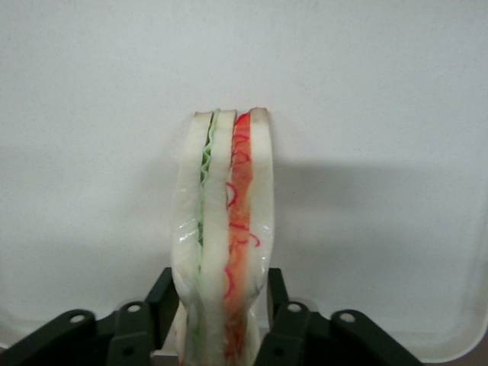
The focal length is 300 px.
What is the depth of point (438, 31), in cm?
18.0
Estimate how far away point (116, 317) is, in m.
0.111
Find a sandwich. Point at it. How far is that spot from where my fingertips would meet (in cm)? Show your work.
Where the fingertips would meet: pixel (224, 281), depth: about 16.3 cm
Sandwich: pixel (223, 221), depth: about 13.6 cm
Ahead = object depth - fingertip depth = 13.6 - 16.3 = -2.7 cm
Right of the fingertips: about 0.2 cm
Down from the fingertips: about -3.7 cm
Total distance = sqrt(ahead^2 + right^2 + down^2) = sqrt((-2.7)^2 + 0.2^2 + (-3.7)^2) = 4.6 cm
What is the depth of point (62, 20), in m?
0.176
